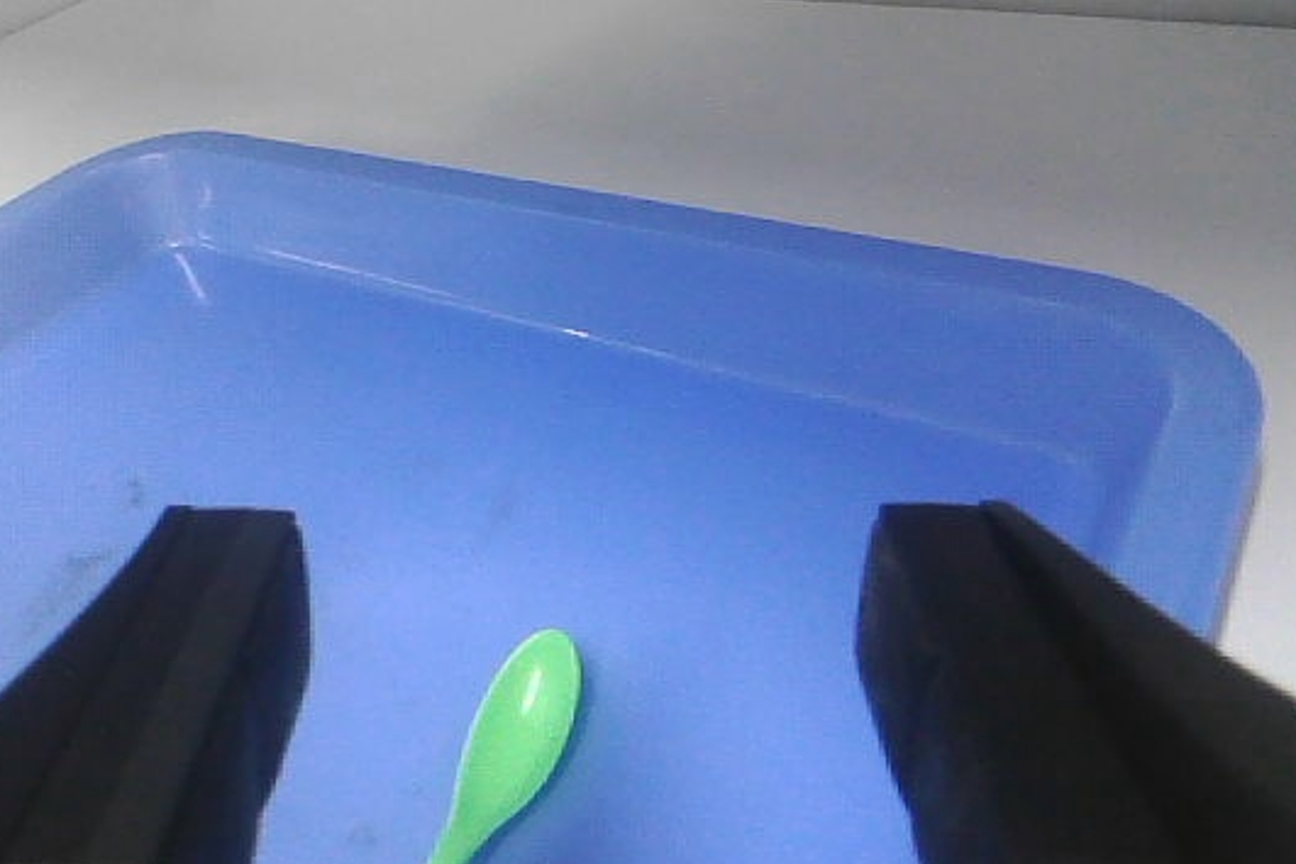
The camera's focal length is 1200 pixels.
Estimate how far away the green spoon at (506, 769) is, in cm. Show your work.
Physical size ~ 1.4 cm
Edges: (463, 754), (544, 783)
Size in pixels = sqrt((544 - 463)**2 + (783 - 754)**2) = 86 px
Distance from the camera = focal length * physical size / size in pixels = 1200 * 1.4 / 86 = 19.5 cm
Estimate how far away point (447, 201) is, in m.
0.315
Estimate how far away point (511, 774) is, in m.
0.194
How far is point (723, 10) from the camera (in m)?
0.476
